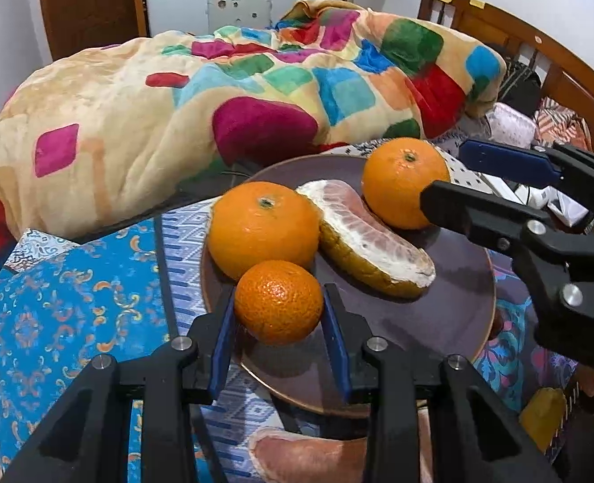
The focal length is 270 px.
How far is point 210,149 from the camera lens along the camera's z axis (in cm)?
32.1

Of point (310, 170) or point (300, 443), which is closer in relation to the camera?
point (300, 443)

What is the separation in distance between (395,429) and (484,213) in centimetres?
7.2

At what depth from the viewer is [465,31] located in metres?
0.864

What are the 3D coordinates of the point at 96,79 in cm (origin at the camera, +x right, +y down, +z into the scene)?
(-42.3, -33.8, 38.7)

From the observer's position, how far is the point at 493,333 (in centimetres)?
14.7

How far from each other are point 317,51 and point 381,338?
0.659 meters

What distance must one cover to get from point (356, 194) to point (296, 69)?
1.191 feet

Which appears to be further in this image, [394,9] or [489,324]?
[394,9]

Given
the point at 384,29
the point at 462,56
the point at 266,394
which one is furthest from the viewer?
the point at 384,29

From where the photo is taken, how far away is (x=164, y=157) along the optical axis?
0.304 metres

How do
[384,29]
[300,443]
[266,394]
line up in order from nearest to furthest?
[300,443] < [266,394] < [384,29]

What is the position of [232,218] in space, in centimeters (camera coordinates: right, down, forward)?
(-3.1, -1.1, 13.2)

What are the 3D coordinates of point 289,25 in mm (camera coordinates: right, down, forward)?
(-14, -791, 781)

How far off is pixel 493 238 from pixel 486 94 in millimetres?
696

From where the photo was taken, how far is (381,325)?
151 mm

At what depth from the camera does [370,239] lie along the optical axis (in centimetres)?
16.0

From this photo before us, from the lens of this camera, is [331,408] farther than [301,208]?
No

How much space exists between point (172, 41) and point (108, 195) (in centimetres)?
57.7

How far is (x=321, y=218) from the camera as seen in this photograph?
0.169m

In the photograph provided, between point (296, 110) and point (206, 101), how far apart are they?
126mm

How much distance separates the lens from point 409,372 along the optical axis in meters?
0.066

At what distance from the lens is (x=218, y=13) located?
105.2 cm
